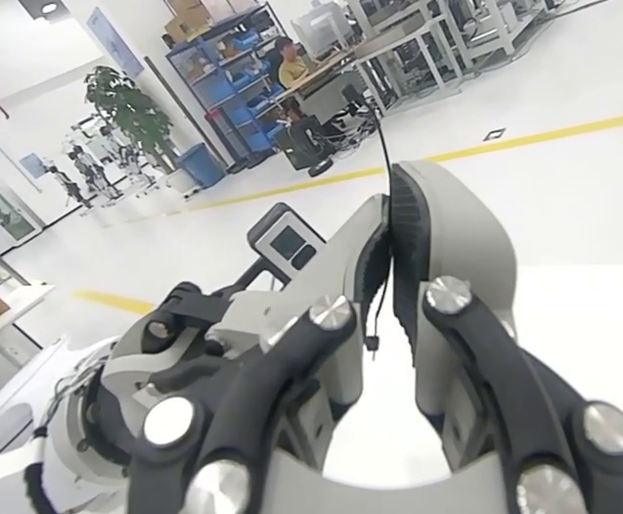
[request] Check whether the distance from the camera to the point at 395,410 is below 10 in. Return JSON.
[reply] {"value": false}
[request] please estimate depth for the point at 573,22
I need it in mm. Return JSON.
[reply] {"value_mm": 3135}
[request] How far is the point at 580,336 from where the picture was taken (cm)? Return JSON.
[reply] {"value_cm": 42.0}
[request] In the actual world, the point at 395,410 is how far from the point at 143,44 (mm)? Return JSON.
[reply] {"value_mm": 5525}
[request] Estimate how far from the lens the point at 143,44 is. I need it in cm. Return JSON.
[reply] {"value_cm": 498.2}
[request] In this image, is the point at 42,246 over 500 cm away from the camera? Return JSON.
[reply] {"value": true}
